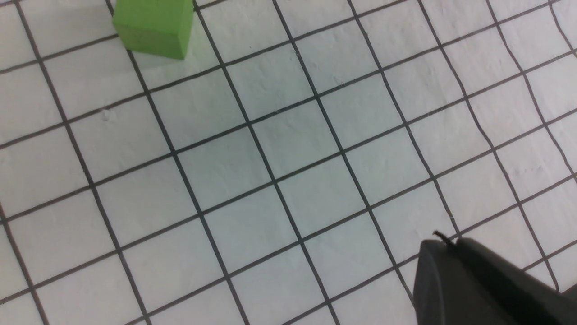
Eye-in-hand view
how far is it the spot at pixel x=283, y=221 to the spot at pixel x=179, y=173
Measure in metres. 0.067
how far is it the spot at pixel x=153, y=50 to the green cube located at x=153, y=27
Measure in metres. 0.025
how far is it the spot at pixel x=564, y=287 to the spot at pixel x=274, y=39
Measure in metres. 0.244
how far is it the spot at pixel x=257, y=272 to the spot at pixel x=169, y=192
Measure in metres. 0.068
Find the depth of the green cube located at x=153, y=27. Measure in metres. 0.211
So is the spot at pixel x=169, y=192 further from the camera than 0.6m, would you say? No
